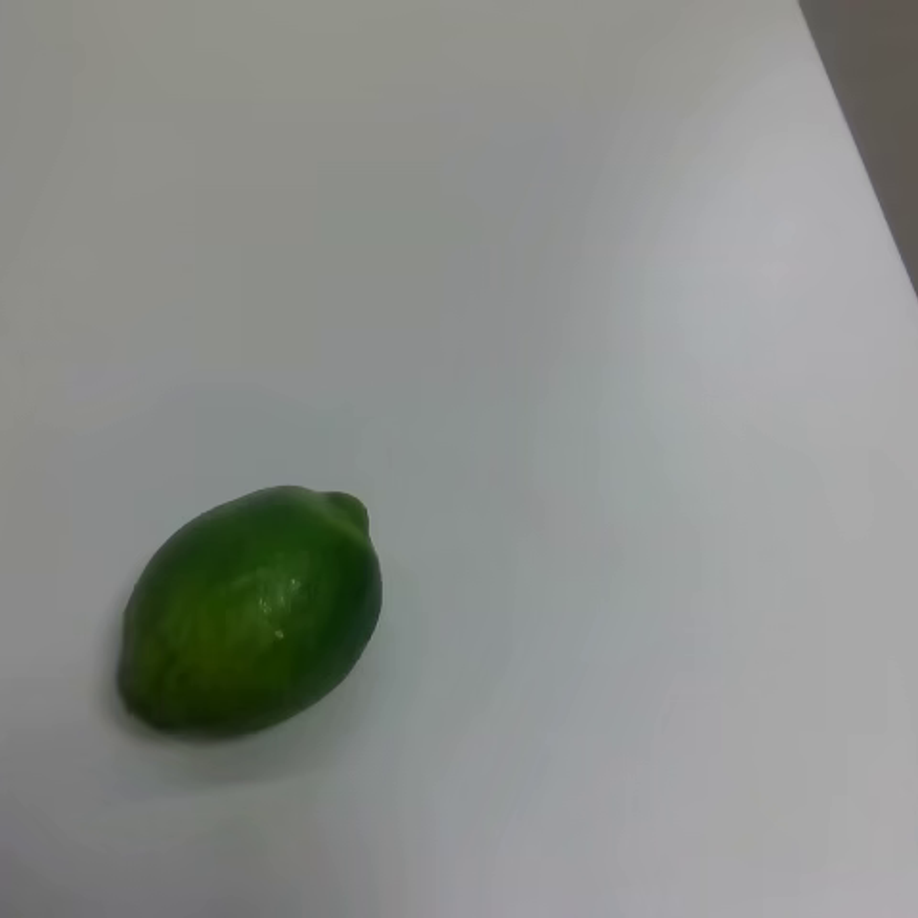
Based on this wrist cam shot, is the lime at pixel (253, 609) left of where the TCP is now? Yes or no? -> Yes.
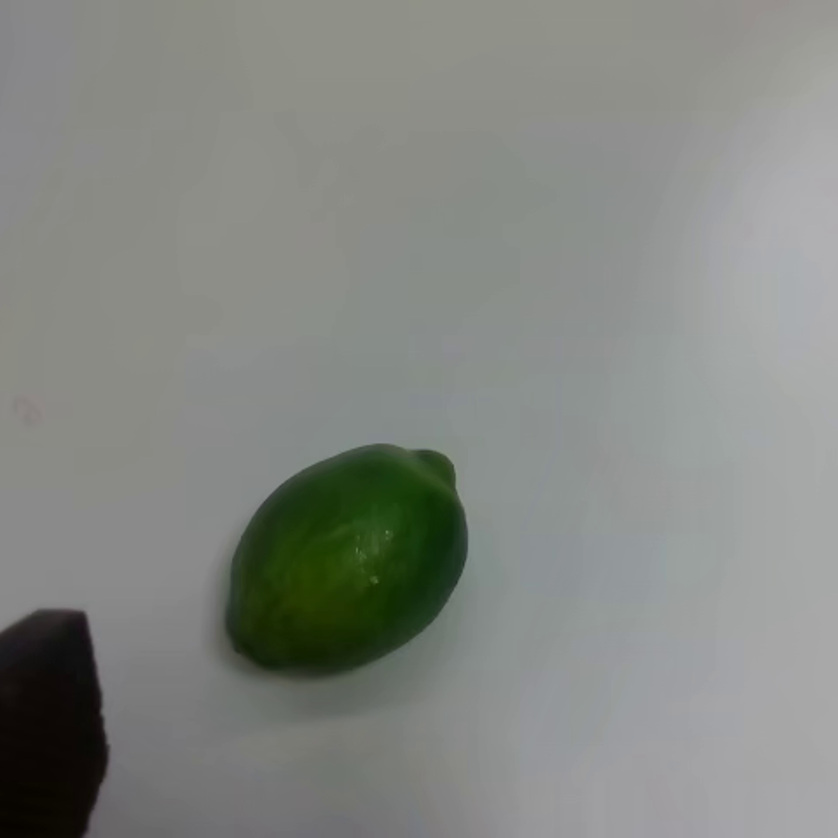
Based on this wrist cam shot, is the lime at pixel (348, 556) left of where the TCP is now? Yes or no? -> Yes.
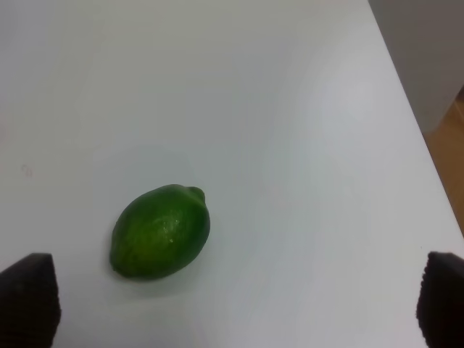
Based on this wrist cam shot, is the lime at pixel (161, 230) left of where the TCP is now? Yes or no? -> Yes.
